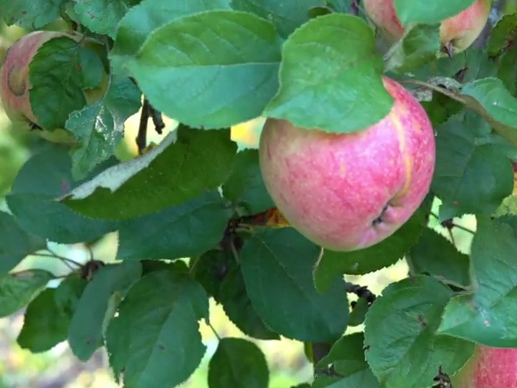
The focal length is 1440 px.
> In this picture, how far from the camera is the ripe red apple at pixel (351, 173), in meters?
Approximately 0.580 m
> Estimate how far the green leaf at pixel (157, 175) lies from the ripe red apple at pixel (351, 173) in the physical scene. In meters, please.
Approximately 0.092 m
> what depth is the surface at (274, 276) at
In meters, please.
Approximately 0.778 m
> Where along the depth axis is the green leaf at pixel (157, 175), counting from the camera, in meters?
Approximately 0.614 m
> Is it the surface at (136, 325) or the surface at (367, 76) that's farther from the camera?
The surface at (136, 325)
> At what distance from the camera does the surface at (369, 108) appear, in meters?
Approximately 0.560 m
